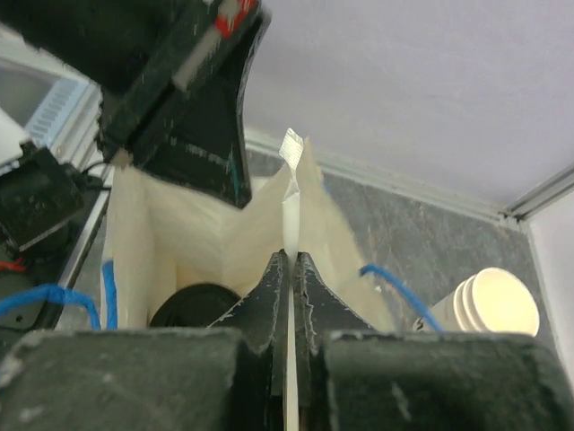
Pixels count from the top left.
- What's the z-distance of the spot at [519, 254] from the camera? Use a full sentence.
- Measured from the camera, the spot at [519, 254] is 27 in away.
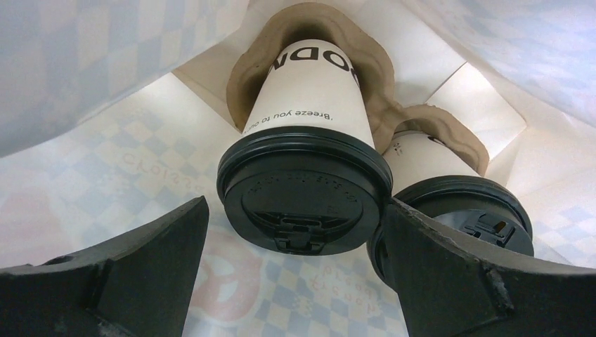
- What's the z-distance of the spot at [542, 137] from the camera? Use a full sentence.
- Measured from the camera, the spot at [542, 137] is 11 in away.
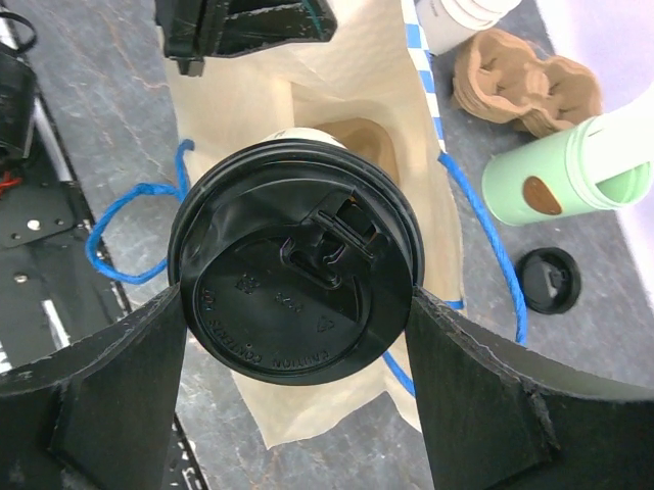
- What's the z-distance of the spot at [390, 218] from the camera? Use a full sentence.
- Measured from the camera, the spot at [390, 218] is 5 in away.
